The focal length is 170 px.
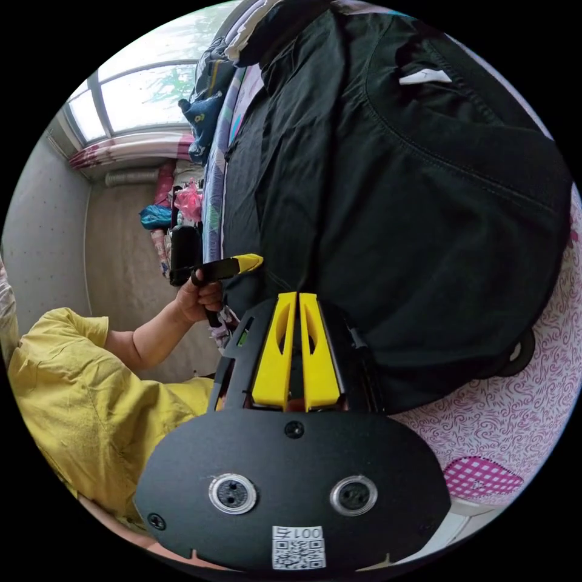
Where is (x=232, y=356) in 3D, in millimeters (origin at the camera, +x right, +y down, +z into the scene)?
(-28, 27, 73)

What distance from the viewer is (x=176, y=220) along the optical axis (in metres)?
1.49

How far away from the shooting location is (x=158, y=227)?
1701 millimetres

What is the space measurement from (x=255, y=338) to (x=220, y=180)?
99.2cm

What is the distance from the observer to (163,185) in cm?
161.9

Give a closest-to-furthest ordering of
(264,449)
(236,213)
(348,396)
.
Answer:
(264,449), (348,396), (236,213)

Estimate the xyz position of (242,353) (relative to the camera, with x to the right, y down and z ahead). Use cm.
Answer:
(-2.3, 2.6, 7.4)

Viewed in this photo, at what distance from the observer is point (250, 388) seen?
0.201ft

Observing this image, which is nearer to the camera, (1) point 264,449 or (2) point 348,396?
(1) point 264,449

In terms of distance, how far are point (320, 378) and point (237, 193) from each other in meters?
0.65

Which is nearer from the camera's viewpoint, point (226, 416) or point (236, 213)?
point (226, 416)

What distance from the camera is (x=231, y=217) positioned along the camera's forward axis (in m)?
0.62

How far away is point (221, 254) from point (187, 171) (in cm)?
201.8

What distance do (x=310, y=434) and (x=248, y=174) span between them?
23.49 inches

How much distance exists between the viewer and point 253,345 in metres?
0.08

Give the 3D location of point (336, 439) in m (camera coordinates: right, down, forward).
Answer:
(0.013, 0.044, 0.041)

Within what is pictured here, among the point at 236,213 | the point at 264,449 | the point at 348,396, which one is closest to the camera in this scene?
the point at 264,449

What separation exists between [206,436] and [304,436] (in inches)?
1.22

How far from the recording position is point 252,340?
8.0cm

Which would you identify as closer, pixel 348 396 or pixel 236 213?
pixel 348 396

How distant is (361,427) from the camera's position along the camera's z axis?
43 millimetres

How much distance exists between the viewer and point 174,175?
165.8 cm
